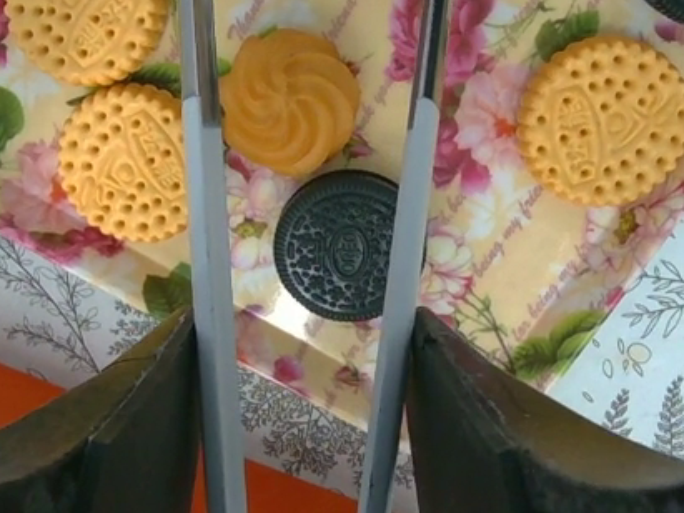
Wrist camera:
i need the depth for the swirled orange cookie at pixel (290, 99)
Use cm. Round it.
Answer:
20 centimetres
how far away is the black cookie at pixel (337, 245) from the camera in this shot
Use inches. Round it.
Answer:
8 inches
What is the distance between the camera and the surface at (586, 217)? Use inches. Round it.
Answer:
9 inches
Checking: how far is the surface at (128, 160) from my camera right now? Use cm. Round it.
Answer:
21 centimetres
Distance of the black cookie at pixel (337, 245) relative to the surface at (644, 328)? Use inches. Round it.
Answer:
4 inches
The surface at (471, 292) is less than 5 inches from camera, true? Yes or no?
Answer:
no
